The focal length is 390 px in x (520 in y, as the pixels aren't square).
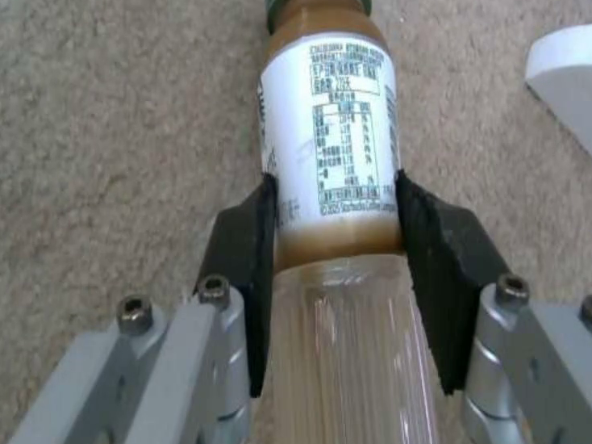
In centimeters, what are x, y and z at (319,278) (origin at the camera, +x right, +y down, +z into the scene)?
(0.7, 1.2, 11.8)

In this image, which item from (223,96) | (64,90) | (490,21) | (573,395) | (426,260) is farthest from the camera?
(490,21)

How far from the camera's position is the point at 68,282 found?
5.03 inches

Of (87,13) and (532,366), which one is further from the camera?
(87,13)

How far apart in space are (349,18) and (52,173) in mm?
105

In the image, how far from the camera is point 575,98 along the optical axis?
0.676 feet

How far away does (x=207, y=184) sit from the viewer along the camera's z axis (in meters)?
0.150

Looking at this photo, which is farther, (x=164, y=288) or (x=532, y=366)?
(x=164, y=288)

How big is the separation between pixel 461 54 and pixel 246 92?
0.118 metres

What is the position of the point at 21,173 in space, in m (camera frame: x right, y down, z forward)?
(-0.088, -0.012, 0.127)

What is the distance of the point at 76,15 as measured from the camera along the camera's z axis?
139 millimetres

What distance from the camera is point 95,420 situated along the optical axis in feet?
0.216

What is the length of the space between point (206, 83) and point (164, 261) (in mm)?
55

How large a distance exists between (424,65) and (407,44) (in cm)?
1.2

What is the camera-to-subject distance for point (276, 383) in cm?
14.7

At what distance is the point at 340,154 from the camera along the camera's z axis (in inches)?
4.73

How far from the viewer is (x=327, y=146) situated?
0.120m

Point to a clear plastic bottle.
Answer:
(331, 129)
